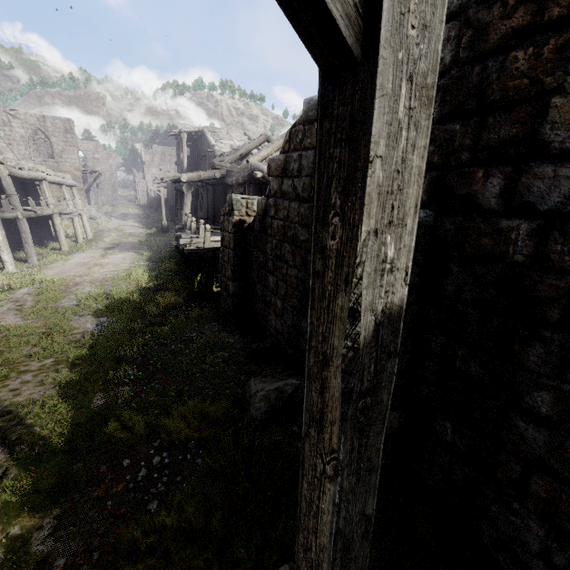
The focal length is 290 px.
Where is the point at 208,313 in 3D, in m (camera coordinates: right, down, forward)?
(-2.44, 0.91, 9.27)

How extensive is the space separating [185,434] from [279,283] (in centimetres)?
328

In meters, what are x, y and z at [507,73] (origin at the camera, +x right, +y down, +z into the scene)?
(1.75, -1.65, 2.27)

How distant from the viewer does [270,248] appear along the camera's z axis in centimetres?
648

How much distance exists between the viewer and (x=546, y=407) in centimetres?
234

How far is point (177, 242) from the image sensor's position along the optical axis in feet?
43.4

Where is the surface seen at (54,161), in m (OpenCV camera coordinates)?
(-24.68, -13.30, 31.18)

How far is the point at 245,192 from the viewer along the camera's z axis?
13.1 metres

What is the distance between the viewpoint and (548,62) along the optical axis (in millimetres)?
2057

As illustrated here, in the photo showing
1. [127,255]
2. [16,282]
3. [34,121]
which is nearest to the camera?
[16,282]

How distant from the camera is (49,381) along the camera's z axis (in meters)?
5.31

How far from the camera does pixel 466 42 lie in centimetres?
249

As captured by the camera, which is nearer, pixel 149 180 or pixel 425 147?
pixel 425 147

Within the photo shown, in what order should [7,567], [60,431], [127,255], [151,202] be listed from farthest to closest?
[151,202]
[127,255]
[60,431]
[7,567]

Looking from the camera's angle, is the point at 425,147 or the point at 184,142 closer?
the point at 425,147

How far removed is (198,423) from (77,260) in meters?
15.3

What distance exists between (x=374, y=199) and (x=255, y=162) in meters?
12.3

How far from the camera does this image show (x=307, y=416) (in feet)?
4.61

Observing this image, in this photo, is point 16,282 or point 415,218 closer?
point 415,218

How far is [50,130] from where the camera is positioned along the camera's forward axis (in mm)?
30448

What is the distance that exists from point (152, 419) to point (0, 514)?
1.81 meters

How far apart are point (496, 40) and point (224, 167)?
1599 cm

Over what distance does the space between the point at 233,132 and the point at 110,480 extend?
3488cm
